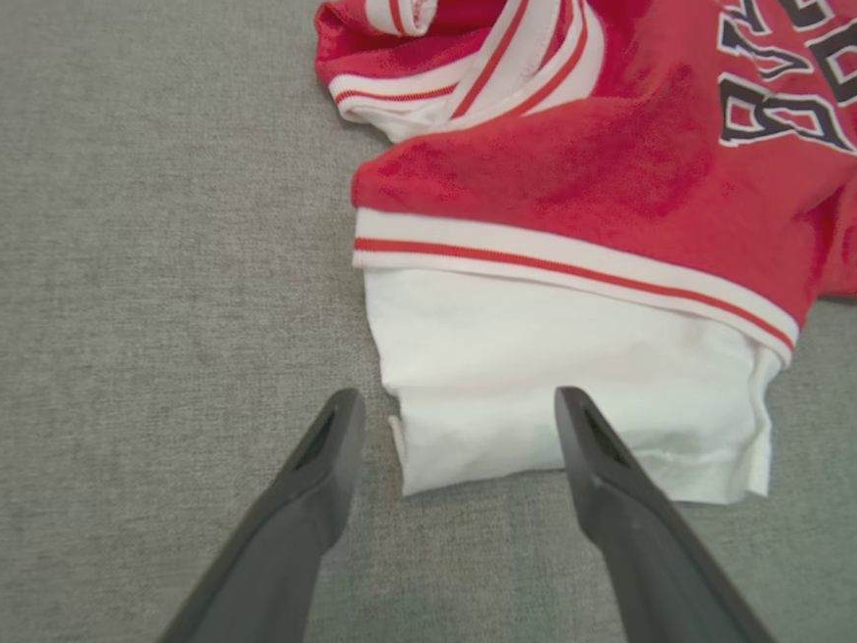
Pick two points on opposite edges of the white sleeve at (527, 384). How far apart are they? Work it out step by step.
Physical span ≈ 12.3 cm
Edges: (383, 381), (765, 391)
Span in pixels = √((765 − 383)² + (391 − 381)²) = 382 px
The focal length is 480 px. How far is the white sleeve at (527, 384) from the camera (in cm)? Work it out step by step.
Distance = focal length × physical span / span in pixels = 480 × 12.3 / 382 = 15.5 cm
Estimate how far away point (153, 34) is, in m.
0.18
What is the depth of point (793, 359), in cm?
18.5
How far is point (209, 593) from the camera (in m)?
0.06
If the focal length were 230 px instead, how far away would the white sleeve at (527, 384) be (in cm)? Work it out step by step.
Distance = focal length × physical span / span in pixels = 230 × 12.3 / 382 = 7.4 cm
